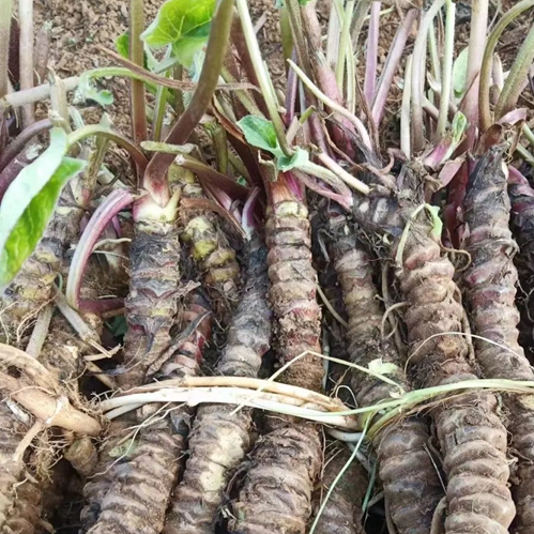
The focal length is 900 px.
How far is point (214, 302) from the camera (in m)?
0.542
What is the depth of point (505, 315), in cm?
50.6
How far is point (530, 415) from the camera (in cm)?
48.2
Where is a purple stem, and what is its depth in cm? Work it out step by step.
Location: (92, 240)
Opposite edges: (66, 299), (119, 189)
Size in pixels = sqrt((119 - 66)**2 + (299 - 189)**2) = 122 px
Actual size ~ 7.0 cm
Distance = focal length * actual size / size in pixels = 900 * 7.0 / 122 = 51.6 cm
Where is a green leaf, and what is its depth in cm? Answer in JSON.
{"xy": [184, 21], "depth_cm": 42.0}
